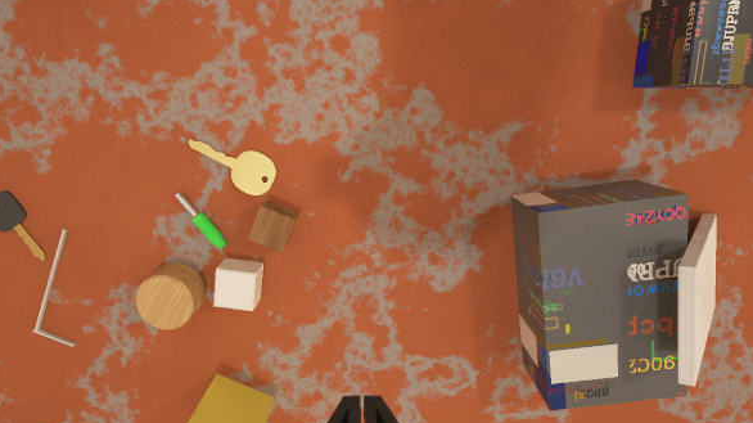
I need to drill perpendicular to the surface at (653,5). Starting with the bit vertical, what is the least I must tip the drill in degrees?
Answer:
90°
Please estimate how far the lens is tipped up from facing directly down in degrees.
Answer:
11°
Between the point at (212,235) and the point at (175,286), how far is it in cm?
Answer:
3.7 centimetres
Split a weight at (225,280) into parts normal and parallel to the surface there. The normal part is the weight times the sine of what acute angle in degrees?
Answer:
90°
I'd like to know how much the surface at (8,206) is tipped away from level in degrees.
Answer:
1°
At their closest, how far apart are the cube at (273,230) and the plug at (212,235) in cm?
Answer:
1.9 centimetres
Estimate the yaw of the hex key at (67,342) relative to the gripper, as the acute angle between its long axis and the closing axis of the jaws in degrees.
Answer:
67°
